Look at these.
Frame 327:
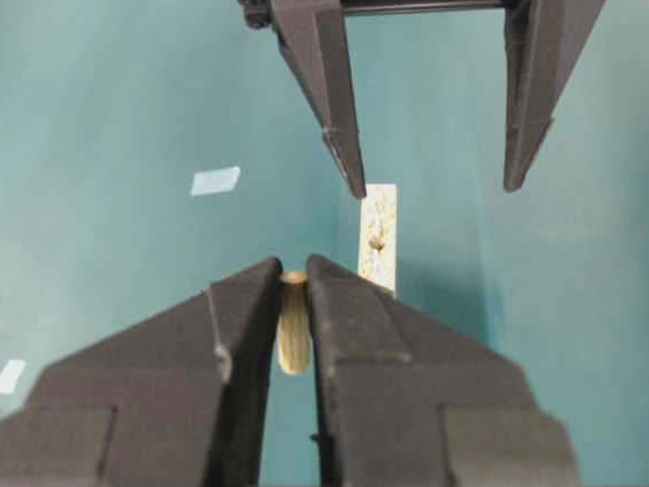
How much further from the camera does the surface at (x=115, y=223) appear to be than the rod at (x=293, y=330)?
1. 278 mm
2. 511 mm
1.
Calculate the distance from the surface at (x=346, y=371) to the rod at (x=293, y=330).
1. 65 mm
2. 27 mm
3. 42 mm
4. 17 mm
1.
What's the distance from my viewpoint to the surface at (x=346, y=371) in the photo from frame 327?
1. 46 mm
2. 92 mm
2.
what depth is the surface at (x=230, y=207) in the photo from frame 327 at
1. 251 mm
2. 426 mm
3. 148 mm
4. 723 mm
2.
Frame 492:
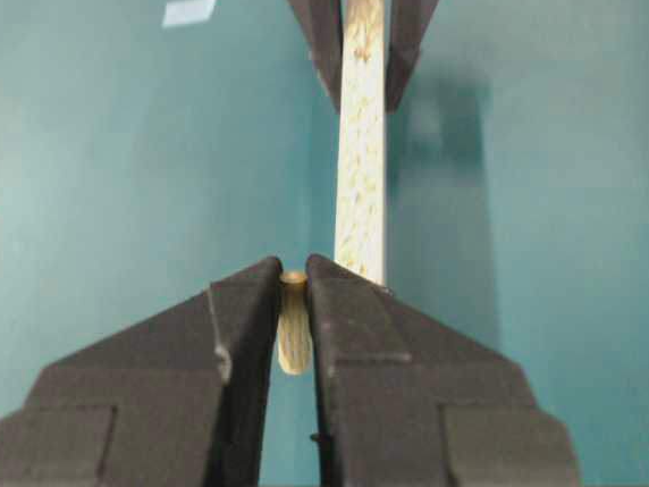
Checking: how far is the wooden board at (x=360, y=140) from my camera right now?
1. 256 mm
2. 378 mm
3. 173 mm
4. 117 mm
1.
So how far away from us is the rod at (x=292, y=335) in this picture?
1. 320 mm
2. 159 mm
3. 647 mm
2.
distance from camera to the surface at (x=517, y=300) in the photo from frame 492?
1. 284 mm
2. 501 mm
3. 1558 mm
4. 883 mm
1.
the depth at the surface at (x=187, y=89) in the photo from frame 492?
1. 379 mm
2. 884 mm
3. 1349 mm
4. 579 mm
1.
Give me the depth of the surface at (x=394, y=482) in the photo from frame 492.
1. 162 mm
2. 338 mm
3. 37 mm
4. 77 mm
4.
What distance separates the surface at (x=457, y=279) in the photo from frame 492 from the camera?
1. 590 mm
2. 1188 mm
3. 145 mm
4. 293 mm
4.
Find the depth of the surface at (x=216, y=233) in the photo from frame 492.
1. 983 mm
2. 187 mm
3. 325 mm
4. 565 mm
3.
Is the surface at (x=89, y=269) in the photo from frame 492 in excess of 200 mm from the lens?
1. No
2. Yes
2.
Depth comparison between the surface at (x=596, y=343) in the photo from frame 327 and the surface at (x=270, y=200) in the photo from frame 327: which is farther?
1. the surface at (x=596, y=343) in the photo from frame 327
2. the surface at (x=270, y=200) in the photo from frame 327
2.
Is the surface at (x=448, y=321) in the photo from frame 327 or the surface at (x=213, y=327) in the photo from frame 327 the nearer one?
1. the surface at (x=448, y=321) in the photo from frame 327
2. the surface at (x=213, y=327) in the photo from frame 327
2.
